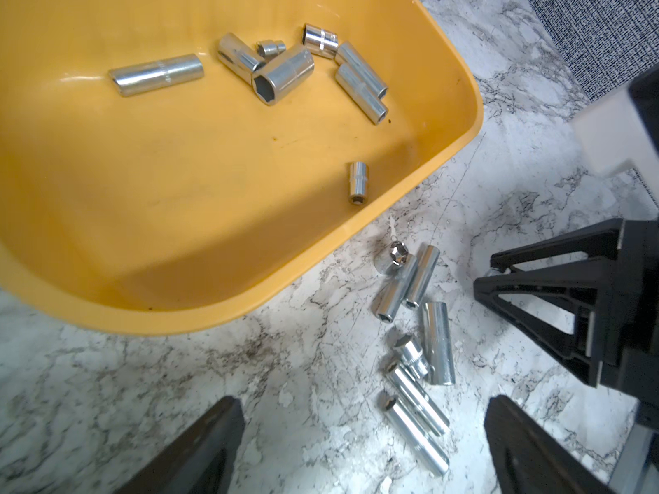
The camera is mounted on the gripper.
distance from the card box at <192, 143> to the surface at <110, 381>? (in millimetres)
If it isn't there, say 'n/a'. n/a
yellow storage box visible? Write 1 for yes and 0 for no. 1
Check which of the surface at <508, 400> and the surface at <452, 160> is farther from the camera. The surface at <452, 160>
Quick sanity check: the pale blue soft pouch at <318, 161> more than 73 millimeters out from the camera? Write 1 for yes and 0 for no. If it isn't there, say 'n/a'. n/a
